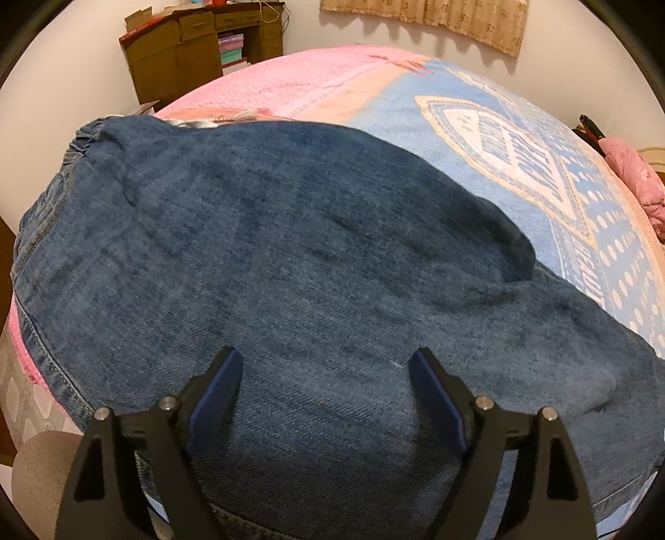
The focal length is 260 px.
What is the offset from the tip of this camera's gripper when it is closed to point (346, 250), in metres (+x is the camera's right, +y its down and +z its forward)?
(0.011, -0.052, 0.001)

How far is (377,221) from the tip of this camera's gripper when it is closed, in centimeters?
7.5

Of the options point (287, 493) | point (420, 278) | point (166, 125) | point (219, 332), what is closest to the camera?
point (287, 493)

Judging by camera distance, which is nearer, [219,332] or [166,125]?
[219,332]

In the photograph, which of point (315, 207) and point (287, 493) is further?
point (315, 207)

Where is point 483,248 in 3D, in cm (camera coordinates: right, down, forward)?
(9.8, -2.2, 13.5)

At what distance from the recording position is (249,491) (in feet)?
0.260

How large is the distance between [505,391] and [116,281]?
228 mm

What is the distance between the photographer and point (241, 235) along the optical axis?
0.128 metres

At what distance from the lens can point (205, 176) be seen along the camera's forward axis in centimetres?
13.8

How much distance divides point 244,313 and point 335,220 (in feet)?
0.222

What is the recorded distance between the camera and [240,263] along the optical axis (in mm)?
123

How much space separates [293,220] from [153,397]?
117 millimetres

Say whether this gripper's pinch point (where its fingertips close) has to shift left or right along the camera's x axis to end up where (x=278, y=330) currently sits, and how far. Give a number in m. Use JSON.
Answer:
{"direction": "left", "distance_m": 0.021}

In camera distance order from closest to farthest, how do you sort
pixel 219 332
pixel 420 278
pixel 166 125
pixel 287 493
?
pixel 287 493, pixel 219 332, pixel 420 278, pixel 166 125

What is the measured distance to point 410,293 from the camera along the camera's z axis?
0.128m

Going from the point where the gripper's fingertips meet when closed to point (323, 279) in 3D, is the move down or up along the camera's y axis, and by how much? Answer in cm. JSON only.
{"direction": "up", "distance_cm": 3.7}

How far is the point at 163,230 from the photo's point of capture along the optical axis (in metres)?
0.125

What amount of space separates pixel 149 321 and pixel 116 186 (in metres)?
0.113

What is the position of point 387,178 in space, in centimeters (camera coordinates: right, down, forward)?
(3.8, -6.3, 14.2)

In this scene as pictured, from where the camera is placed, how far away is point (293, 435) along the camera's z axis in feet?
0.309

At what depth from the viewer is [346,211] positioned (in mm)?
136

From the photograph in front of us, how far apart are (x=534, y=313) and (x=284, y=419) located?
162 mm

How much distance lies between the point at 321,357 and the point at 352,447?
0.146 ft

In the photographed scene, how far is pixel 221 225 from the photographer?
12.9 centimetres

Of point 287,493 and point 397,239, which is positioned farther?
point 397,239

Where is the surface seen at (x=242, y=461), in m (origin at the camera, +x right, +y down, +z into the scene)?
(-0.036, 0.077, 0.086)
